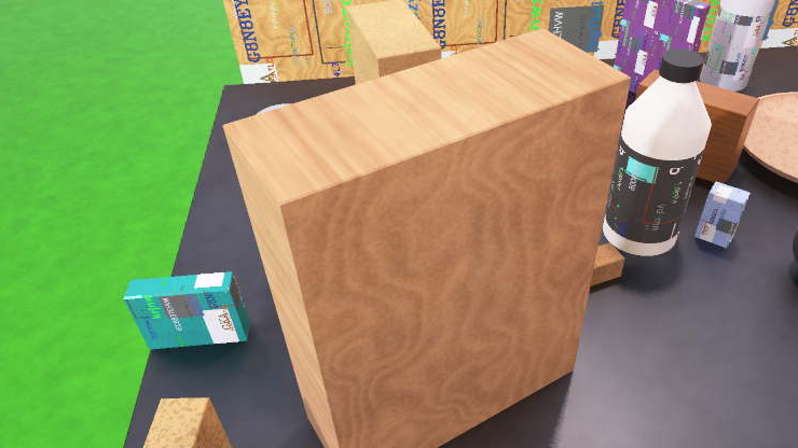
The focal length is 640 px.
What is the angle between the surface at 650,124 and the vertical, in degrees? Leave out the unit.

31

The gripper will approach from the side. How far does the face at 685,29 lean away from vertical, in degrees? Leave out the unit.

0

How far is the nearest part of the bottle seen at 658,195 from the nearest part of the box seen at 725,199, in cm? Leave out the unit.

1.6

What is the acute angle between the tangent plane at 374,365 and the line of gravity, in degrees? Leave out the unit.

0

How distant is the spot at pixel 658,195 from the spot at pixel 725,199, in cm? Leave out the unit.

7.0

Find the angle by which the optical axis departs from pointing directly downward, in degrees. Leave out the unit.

50

